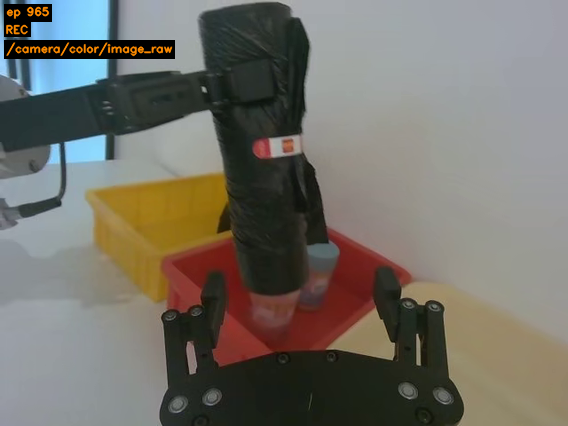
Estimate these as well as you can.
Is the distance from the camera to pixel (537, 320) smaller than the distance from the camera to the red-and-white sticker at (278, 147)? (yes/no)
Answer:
No.
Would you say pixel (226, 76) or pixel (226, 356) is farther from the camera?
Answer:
Looks like pixel (226, 356).
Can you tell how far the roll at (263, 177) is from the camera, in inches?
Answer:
7.3 inches.
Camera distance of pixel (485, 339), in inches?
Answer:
Depth: 14.6 inches.
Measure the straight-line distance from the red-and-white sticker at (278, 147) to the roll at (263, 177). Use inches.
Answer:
About 0.7 inches apart.
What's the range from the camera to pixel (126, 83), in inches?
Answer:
Maybe 6.1 inches.
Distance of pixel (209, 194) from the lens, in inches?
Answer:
22.9 inches, roughly.
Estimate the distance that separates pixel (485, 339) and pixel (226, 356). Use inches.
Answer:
Approximately 10.8 inches.
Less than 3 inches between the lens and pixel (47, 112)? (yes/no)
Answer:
No.
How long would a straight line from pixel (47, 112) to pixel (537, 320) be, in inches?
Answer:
Around 17.6 inches.
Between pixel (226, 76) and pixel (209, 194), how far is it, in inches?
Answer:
16.8 inches
